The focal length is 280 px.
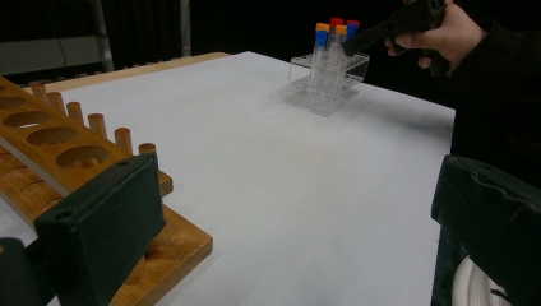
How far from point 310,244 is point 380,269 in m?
0.054

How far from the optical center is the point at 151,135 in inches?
12.80

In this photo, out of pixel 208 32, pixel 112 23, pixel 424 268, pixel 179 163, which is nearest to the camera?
pixel 424 268

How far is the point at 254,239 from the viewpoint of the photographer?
21.5 centimetres

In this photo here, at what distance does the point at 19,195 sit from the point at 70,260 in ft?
0.686

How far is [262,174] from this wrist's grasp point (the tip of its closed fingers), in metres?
0.176

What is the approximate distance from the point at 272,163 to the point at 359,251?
130 millimetres

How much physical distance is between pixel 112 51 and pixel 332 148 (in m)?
2.382

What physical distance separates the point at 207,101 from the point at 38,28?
1886 millimetres

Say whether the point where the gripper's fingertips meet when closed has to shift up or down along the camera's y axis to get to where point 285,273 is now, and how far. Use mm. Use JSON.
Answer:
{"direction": "down", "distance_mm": 76}

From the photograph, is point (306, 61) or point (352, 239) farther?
point (306, 61)

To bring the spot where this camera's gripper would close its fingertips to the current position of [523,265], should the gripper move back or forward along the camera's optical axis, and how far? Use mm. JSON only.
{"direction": "back", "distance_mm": 53}

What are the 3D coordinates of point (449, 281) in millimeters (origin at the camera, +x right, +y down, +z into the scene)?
(135, 96, 207)

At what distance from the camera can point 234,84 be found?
505 mm

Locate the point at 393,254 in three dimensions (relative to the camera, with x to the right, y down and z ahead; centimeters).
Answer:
(9.7, 8.0, 21.8)

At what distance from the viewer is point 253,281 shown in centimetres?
18.5

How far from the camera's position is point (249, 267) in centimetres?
19.4

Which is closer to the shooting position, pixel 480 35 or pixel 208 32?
pixel 480 35

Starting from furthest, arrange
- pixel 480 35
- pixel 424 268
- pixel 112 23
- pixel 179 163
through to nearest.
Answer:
pixel 112 23, pixel 480 35, pixel 179 163, pixel 424 268

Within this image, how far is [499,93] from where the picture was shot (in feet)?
1.191

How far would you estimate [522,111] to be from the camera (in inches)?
14.16

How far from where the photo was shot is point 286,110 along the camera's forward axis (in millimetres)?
436

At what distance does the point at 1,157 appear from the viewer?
0.235 metres

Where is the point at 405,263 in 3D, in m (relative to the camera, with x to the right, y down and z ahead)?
(0.104, 0.085, 0.212)

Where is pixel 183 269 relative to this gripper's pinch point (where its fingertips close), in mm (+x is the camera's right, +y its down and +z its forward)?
(-66, 67, 64)

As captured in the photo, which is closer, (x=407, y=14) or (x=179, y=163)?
(x=179, y=163)

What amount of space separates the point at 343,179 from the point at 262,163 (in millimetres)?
89
